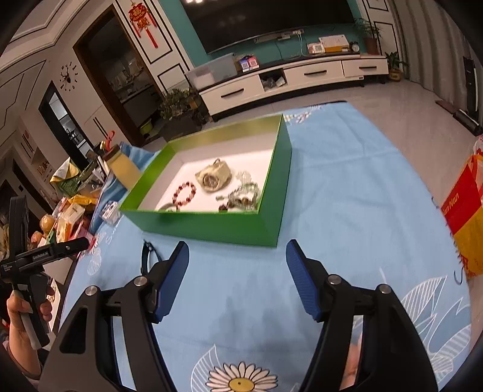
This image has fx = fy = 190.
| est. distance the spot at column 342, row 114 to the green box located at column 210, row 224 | 0.38 meters |
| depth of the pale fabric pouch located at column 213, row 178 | 0.32 meters |
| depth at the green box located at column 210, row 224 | 0.21 meters |
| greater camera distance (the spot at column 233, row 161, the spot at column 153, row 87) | The spot at column 153, row 87 |
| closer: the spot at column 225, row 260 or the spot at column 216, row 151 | The spot at column 225, row 260 |
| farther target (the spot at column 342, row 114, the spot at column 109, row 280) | The spot at column 342, row 114 |
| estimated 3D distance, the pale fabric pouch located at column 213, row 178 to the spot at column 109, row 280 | 0.30 meters |
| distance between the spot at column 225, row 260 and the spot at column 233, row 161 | 0.21 meters |
